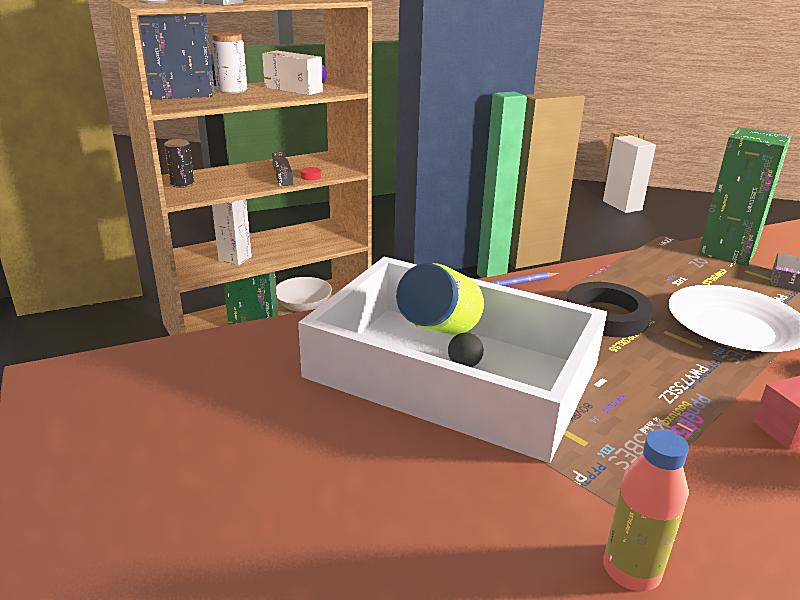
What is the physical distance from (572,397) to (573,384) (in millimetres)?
24

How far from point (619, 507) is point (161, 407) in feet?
1.583

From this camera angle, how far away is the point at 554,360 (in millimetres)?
823

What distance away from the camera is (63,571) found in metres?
0.544

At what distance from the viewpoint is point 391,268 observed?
89.1 centimetres

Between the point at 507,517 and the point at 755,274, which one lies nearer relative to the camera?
the point at 507,517

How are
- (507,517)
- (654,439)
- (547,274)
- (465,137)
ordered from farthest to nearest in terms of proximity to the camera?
1. (465,137)
2. (547,274)
3. (507,517)
4. (654,439)

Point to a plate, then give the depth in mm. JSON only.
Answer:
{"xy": [737, 318], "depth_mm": 923}

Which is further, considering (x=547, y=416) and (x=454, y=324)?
(x=454, y=324)

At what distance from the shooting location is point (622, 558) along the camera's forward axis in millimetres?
533

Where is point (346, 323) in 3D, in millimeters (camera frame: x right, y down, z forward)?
(-66, 29, 825)

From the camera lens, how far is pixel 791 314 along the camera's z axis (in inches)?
35.63

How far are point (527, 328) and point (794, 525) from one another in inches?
13.62

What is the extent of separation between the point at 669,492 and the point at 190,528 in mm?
398

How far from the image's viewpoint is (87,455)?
2.174ft

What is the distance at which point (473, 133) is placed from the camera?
2.315m

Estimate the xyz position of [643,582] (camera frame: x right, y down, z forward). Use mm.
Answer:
(195, 226, 534)

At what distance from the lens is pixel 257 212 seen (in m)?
3.028

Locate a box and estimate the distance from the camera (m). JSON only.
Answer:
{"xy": [743, 194], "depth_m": 1.043}
